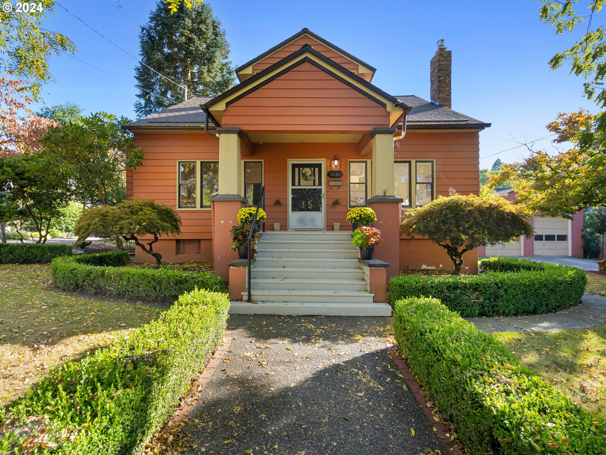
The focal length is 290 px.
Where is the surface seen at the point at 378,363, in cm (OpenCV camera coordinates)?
(94, 168, 354)

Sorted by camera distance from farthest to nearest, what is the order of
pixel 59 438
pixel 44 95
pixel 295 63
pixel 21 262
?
pixel 21 262 → pixel 295 63 → pixel 44 95 → pixel 59 438

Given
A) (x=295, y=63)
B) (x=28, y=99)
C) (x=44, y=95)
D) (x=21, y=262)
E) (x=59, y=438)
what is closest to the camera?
(x=59, y=438)

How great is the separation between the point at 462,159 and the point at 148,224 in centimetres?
957

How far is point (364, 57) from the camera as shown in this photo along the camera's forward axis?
1022 centimetres

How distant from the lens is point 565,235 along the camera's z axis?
16469 mm

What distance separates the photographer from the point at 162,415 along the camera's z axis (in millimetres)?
2197

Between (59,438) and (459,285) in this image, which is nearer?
(59,438)

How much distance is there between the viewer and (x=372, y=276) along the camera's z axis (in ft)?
18.9

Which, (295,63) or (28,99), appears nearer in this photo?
(295,63)

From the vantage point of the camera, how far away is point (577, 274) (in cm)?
601

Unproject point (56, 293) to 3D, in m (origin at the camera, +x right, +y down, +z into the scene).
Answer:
(-5.04, 1.35, 5.83)

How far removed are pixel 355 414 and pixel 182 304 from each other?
2.40 meters

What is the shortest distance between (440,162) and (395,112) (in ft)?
11.0

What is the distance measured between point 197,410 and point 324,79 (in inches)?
275

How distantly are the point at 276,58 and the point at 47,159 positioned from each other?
7.80 metres

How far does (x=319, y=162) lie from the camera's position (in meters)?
9.55

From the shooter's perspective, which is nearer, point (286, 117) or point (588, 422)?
point (588, 422)

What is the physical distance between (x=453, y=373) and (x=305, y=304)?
339 centimetres

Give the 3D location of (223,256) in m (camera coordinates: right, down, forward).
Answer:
(-1.86, 0.69, 6.73)

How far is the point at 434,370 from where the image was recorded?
2.54 meters

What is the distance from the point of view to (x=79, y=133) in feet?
27.7

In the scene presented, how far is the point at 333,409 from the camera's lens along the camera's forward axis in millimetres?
2648
